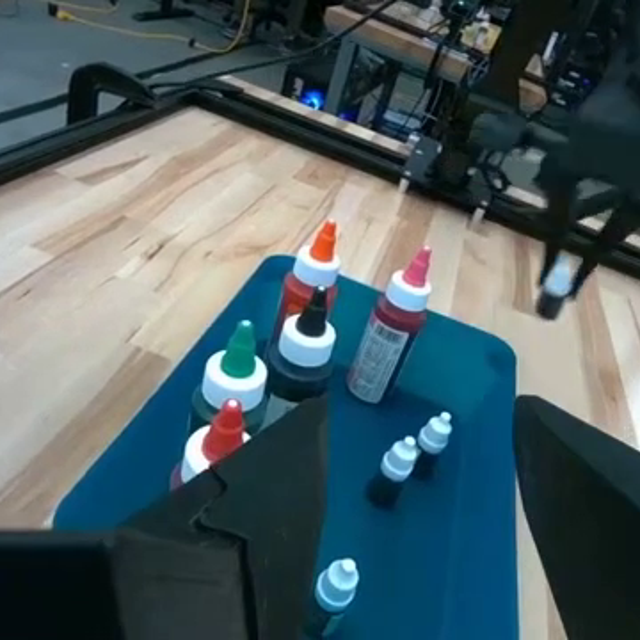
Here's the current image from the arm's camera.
Operator question: how far should I jog the arm left/right and up/down to center on the tray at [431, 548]? Answer: right by 0.022 meters, down by 0.178 meters
How should I move, left or right, to get my gripper in line with the black-tipped bottle at [301, 367]? Answer: left
If the hand keeps moving straight where it points, how far until the fingertips are level with the tray? Answer: about 0.171 meters
From the camera, how far is the red-capped bottle at [395, 322]? Answer: about 0.371 meters
